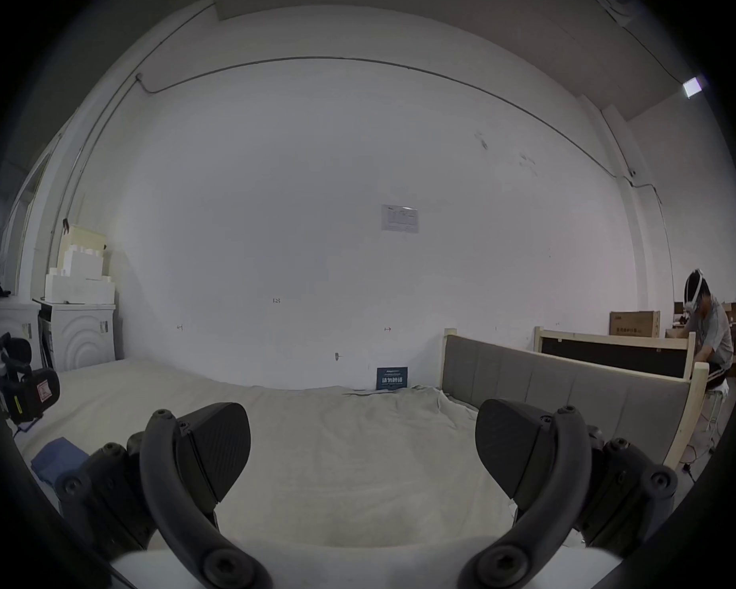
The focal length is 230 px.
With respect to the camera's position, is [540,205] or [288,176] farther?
[540,205]

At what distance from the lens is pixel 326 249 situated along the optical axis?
1207 mm

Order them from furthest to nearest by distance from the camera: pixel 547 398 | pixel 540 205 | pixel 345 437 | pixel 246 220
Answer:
pixel 540 205 → pixel 246 220 → pixel 345 437 → pixel 547 398

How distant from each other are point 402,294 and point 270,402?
877 mm

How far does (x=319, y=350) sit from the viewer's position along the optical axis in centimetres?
116.9

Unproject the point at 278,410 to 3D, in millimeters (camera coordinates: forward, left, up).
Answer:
(801, 364, -475)

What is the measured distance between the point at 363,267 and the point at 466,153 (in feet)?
3.96

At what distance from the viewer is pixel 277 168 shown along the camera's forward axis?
1.18 metres

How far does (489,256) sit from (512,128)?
4.863 feet

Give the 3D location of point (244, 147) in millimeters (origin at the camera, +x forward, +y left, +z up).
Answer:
(1153, 825, 987)

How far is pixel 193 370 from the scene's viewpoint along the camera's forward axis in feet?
3.42

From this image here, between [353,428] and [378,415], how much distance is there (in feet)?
0.47

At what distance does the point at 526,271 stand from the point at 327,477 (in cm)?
171.4

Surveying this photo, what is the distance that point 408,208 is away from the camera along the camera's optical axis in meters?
1.29

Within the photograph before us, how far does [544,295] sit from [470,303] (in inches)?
29.47

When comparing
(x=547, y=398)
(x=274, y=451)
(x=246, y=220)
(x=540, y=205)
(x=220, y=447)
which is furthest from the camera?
(x=540, y=205)

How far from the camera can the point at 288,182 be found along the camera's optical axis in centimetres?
119.1

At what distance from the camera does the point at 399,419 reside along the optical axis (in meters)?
0.78

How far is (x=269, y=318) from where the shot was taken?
1140 millimetres

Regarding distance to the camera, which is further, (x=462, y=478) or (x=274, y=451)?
(x=274, y=451)

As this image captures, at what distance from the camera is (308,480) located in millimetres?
421

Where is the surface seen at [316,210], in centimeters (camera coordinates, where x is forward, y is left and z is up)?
(120.9, 29.4, 47.6)
